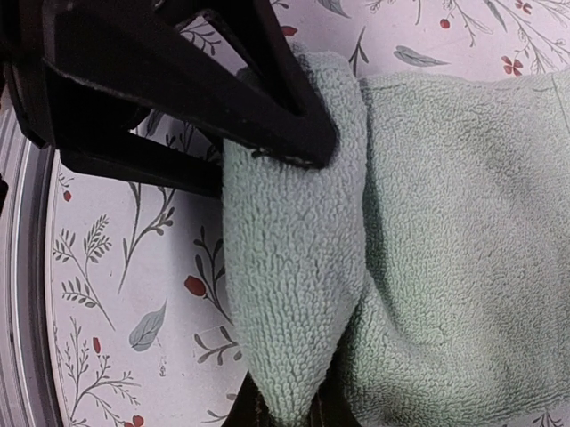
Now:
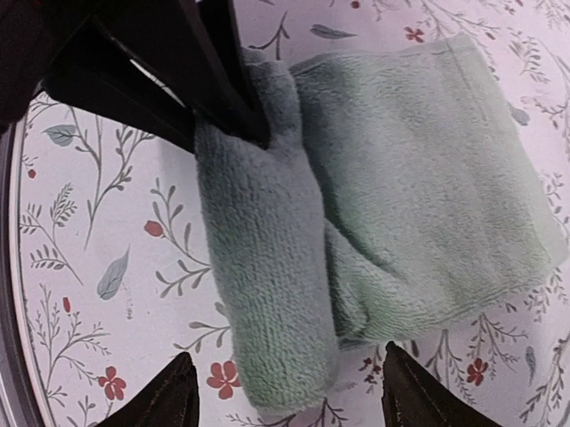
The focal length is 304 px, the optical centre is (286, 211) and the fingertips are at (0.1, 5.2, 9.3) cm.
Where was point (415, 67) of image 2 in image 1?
[512, 104]
